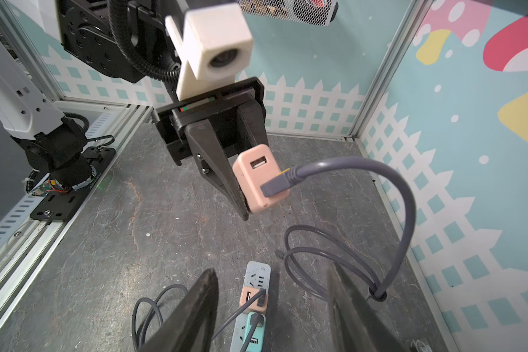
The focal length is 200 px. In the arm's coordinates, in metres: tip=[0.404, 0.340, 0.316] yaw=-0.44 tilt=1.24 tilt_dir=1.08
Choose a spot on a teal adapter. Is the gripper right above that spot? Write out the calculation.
Teal adapter: at (257, 334)
Spot straight below the gripper: (241, 343)
Error right in the picture ~ 0.020 m
Error up in the picture ~ 0.009 m
Picture right, in the arm's axes = (cos(yaw), sin(yaw)) = (cos(-0.44), sin(-0.44)) = (0.905, -0.426)
Picture up, in the arm's axes = (-sin(yaw), cos(yaw)) = (0.426, 0.905)
Move = error right * picture right + error up * picture up = 0.020 * (0.905, -0.426) + 0.009 * (0.426, 0.905) = (0.022, 0.000) m
New position = tip + move = (0.404, 0.340) + (0.022, 0.000) = (0.426, 0.340) m
Distance to move = sqrt(0.022**2 + 0.000**2) = 0.022 m
Lined up (within 0.02 m)? 0.022 >= 0.02, so no
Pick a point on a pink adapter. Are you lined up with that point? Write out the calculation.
Pink adapter: at (253, 307)
Spot straight below the gripper: (241, 343)
Error right in the picture ~ 0.014 m
Error up in the picture ~ 0.042 m
Picture right, in the arm's axes = (cos(yaw), sin(yaw)) = (cos(-0.44), sin(-0.44)) = (0.905, -0.426)
Picture up, in the arm's axes = (-sin(yaw), cos(yaw)) = (0.426, 0.905)
Move = error right * picture right + error up * picture up = 0.014 * (0.905, -0.426) + 0.042 * (0.426, 0.905) = (0.031, 0.032) m
New position = tip + move = (0.404, 0.340) + (0.031, 0.032) = (0.435, 0.372) m
Distance to move = sqrt(0.031**2 + 0.032**2) = 0.045 m
Lined up (within 0.02 m)? 0.045 >= 0.02, so no
